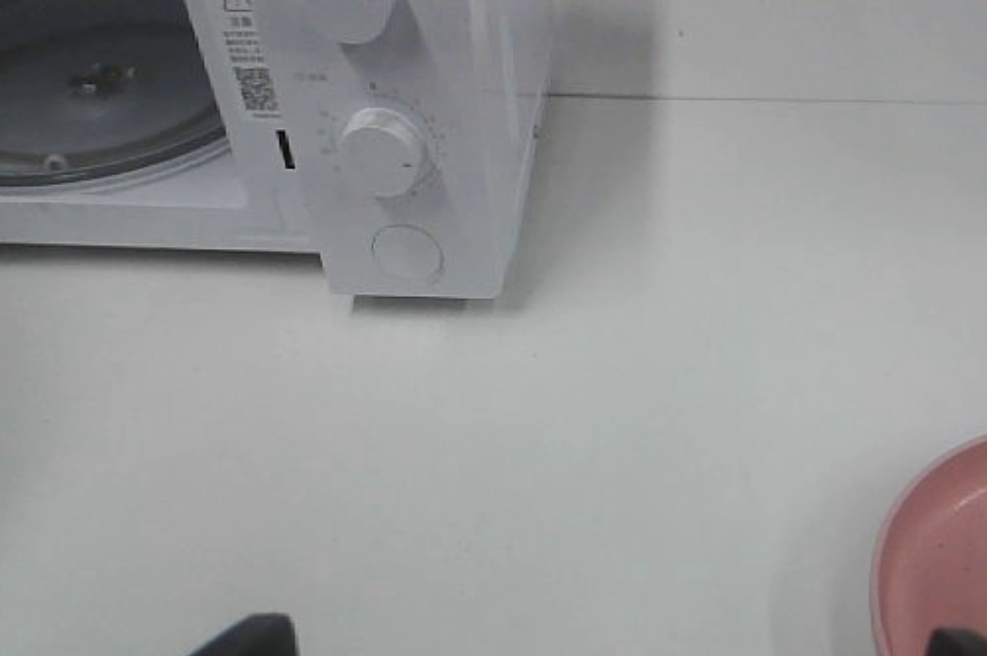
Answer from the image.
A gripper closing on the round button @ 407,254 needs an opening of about three centimetres.
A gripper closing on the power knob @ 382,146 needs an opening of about four centimetres.
